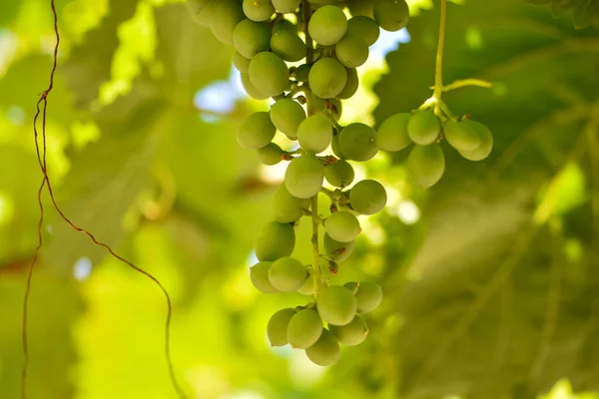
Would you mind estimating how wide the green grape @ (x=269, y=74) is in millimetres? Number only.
16
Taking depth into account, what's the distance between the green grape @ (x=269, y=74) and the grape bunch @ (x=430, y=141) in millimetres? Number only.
62
